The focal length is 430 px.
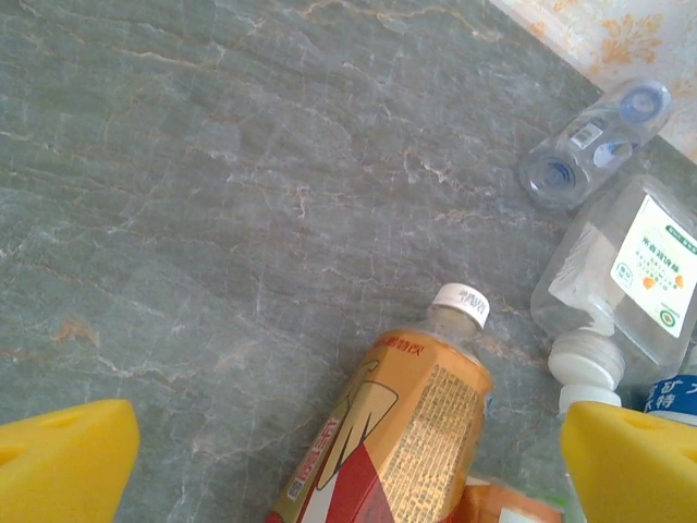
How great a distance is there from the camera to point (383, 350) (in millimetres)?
207

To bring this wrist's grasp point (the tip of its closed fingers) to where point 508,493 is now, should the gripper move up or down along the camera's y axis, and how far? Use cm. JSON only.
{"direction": "down", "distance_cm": 6.7}

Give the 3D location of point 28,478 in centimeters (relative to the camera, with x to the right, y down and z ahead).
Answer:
(-4.7, 3.2, 6.4)

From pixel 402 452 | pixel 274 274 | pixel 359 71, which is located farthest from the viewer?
pixel 359 71

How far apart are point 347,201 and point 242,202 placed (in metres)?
0.068

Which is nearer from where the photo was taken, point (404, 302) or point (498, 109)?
point (404, 302)

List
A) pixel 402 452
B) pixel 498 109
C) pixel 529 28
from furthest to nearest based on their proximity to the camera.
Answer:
pixel 529 28, pixel 498 109, pixel 402 452

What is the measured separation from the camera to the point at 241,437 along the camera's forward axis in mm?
213

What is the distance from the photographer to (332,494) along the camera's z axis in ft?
0.540

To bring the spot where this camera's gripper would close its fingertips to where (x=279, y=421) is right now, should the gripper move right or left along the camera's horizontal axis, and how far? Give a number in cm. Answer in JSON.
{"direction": "left", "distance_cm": 3.4}

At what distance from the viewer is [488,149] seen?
1.107 ft

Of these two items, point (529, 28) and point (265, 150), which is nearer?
point (265, 150)

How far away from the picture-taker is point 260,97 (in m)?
0.281

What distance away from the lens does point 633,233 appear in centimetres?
28.5

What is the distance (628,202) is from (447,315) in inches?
6.82

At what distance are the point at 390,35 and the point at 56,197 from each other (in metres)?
0.268

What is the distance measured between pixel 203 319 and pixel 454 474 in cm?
14.1

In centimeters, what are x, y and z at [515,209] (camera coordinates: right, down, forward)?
(13.2, -4.0, 32.6)

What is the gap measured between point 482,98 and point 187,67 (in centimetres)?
23.2

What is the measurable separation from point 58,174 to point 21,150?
21mm

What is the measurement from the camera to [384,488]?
16.5 cm

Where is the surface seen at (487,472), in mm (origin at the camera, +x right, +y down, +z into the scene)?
(85, 124, 250)

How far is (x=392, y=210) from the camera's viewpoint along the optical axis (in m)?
0.287

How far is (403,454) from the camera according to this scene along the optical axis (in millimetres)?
172

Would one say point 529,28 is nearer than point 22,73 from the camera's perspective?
No

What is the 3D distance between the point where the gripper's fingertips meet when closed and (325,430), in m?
0.115

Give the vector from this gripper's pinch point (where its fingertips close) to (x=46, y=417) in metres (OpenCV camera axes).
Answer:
(-0.057, -0.005, -0.013)
